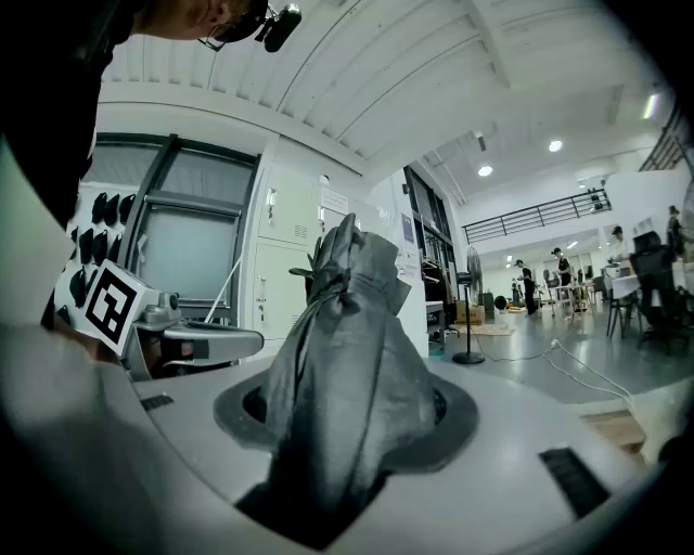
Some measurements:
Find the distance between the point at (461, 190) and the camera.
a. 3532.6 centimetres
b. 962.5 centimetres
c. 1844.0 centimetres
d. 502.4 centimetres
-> d
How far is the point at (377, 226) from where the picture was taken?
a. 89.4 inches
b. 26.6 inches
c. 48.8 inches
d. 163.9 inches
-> c
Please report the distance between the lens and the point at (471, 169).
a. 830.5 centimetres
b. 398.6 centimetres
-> b
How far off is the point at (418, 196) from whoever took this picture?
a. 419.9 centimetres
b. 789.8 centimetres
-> a
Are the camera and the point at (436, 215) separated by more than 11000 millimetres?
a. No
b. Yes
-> a
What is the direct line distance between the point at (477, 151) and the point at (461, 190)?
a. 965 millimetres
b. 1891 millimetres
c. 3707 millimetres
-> b
